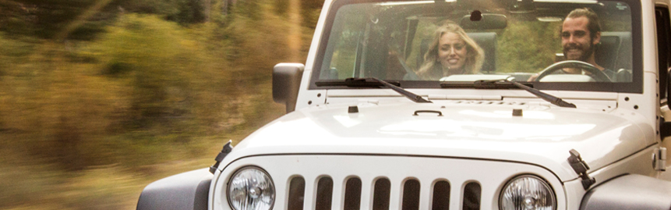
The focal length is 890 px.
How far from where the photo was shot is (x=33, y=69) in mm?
9367

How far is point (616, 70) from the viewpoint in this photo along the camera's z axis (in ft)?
12.7

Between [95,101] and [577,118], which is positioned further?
[95,101]

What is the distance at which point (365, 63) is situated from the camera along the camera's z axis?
4.27 metres

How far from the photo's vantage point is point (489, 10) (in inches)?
162

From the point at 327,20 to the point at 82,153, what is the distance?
6.13 metres

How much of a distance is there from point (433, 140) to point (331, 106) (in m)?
1.19

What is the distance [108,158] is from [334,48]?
6.30 m

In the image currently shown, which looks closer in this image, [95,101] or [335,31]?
[335,31]

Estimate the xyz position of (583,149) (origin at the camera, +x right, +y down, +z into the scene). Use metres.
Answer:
(0.79, 0.14, 2.88)

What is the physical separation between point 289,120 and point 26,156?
609cm

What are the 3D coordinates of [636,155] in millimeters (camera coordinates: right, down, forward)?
(1111, 187, 3328)

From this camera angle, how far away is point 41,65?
9.49 m

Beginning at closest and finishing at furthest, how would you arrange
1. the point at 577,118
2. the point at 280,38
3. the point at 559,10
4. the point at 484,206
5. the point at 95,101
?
1. the point at 484,206
2. the point at 577,118
3. the point at 559,10
4. the point at 95,101
5. the point at 280,38

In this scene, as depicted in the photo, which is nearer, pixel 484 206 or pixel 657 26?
pixel 484 206

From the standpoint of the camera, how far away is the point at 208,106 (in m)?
13.7

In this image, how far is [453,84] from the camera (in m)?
3.91

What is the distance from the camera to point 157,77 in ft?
40.1

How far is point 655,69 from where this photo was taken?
3.81 meters

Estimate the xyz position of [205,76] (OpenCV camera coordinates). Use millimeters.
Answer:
(-1988, -429, 13474)

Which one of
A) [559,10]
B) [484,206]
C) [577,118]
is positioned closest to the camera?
[484,206]

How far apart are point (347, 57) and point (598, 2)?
46.0 inches

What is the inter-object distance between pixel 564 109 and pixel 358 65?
105cm
